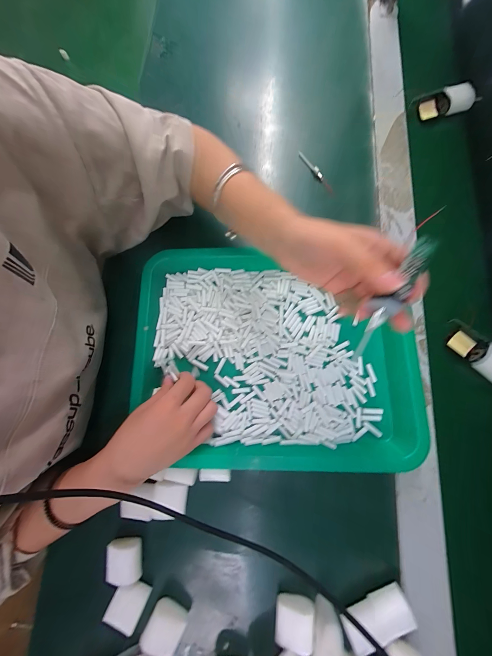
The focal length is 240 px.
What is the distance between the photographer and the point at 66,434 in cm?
23.2

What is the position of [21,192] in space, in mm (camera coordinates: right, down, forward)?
(-186, -112, 196)

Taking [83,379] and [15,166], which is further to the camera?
[83,379]

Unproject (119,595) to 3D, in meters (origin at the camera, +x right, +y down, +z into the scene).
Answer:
(-0.135, 0.286, 0.253)

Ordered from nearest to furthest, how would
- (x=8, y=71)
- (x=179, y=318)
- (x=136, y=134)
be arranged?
(x=8, y=71), (x=136, y=134), (x=179, y=318)

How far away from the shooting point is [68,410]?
0.772ft

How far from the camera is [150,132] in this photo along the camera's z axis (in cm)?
23.5

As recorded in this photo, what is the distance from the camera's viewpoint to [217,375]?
303 millimetres

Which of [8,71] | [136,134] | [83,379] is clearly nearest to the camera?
[8,71]

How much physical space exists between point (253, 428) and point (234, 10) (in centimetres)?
150.3

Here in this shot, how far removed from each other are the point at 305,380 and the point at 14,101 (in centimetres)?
35.4

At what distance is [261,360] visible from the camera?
0.30m

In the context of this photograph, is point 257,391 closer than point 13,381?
No

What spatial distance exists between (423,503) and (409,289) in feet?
0.87

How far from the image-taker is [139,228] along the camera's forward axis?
0.31 m

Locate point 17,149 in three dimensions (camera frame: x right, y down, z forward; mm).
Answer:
(-173, -136, 180)

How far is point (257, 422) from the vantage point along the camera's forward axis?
288 mm

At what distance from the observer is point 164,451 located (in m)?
0.23

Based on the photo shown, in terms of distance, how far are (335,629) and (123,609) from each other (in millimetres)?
216

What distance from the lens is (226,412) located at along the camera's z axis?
11.48 inches

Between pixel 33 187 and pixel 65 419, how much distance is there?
21.1cm

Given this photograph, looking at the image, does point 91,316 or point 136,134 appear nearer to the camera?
point 136,134

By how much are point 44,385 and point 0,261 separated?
10.6cm
